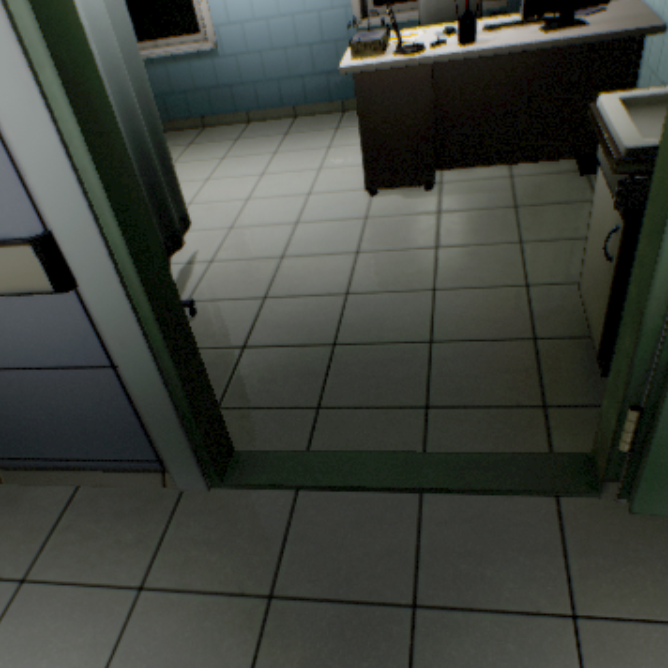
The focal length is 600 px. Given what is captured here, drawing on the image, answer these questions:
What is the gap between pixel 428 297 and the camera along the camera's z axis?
136 inches

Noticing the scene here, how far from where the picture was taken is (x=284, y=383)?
2977mm

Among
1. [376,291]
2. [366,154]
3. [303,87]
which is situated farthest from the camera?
[303,87]

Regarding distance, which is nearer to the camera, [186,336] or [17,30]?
[17,30]

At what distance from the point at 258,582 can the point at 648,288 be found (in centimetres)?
155

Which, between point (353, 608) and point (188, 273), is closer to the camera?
point (353, 608)

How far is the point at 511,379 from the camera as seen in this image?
276 centimetres

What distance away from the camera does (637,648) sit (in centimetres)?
167

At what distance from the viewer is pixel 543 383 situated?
107 inches

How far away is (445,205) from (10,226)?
3104 mm

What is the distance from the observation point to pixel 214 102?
669 cm

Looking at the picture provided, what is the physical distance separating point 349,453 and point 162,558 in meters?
0.86

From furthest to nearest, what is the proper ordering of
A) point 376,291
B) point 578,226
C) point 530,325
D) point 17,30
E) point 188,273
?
point 188,273
point 578,226
point 376,291
point 530,325
point 17,30

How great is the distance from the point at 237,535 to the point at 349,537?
442 mm

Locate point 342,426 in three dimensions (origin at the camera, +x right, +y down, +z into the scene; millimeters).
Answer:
(37, 427, 2655)

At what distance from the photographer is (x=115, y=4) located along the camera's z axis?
3499 mm

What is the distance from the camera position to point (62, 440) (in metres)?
2.43

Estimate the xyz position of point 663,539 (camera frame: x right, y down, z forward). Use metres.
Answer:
(1.12, 0.70, 1.97)

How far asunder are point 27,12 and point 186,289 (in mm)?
2451

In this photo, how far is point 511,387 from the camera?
272 cm

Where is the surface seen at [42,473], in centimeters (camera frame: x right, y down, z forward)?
(-128, 62, 255)

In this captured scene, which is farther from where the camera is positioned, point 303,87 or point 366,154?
point 303,87

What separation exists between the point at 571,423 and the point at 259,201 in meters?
3.22
